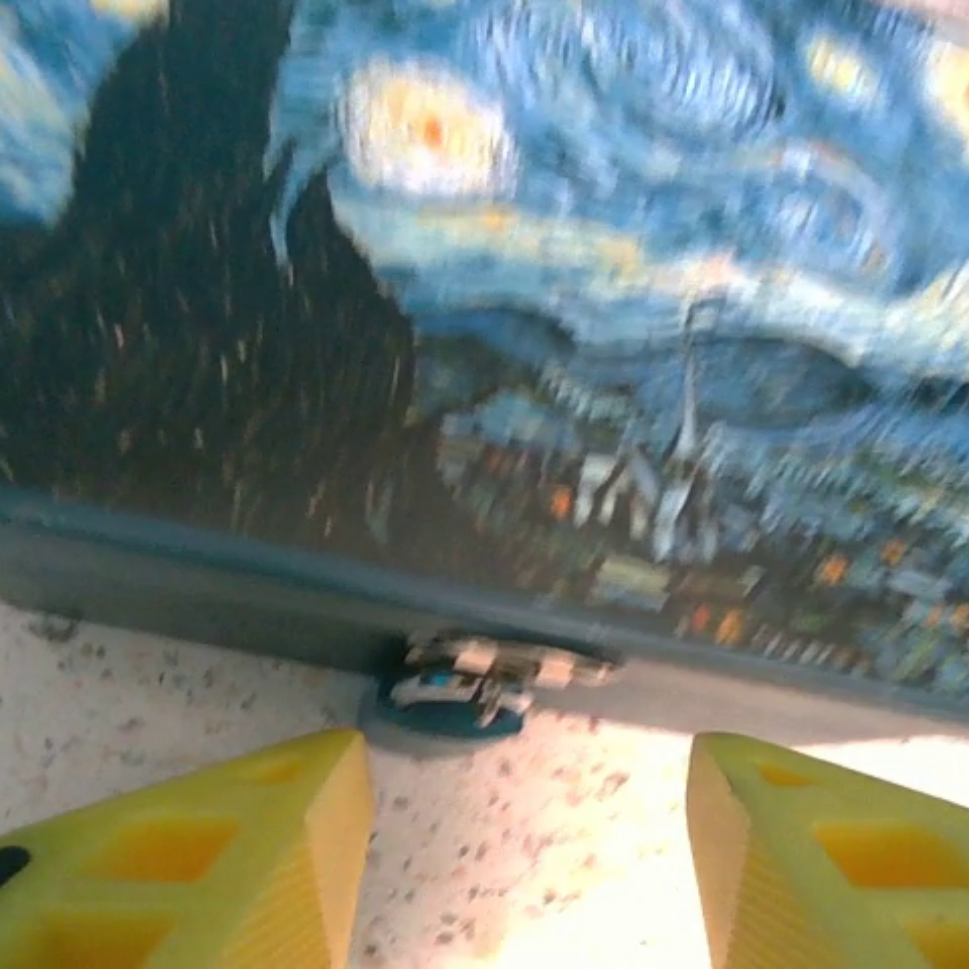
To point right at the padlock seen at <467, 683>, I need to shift 8 millimeters to the left and 2 millimeters up.
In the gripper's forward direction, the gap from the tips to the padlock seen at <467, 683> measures 13 millimeters.
